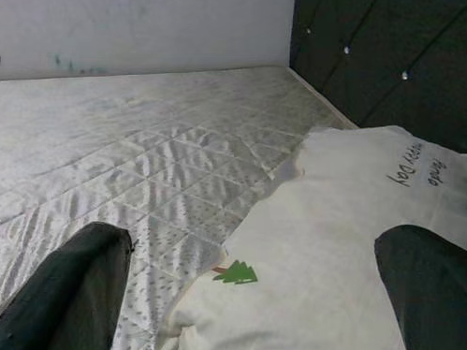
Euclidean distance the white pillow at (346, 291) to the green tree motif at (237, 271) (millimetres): 115
